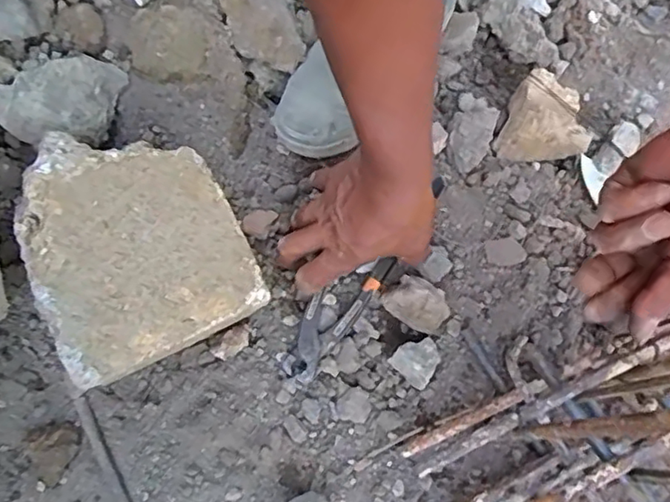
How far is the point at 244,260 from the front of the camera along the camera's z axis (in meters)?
0.455

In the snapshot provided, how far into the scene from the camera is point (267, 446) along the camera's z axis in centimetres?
47.5

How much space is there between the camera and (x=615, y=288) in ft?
1.298

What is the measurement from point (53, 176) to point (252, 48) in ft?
0.721

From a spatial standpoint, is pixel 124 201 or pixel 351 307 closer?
pixel 124 201

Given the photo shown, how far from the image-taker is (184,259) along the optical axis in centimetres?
44.8

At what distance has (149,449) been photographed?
475mm

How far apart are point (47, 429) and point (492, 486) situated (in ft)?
1.163

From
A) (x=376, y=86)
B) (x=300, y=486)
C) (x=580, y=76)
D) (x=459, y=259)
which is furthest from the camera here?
(x=580, y=76)

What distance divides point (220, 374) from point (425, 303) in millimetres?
185

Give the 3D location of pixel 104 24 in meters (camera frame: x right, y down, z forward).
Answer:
(-0.211, -0.207, 0.539)

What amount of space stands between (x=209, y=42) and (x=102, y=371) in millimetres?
314

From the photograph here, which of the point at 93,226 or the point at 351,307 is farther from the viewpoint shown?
the point at 351,307

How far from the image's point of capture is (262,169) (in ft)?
1.873

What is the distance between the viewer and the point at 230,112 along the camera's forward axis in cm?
56.1

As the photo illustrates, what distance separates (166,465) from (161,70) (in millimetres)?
352

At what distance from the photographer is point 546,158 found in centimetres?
59.6

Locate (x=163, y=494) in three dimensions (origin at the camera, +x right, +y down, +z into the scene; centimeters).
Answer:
(-13.5, 19.2, 46.4)

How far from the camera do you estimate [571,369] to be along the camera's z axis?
0.508 meters

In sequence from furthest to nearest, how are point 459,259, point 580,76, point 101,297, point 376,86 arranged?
point 580,76, point 459,259, point 101,297, point 376,86

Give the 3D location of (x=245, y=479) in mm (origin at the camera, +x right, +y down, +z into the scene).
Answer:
(-71, 181, 468)

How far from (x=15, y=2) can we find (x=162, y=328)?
293mm

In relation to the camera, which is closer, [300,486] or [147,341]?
[147,341]
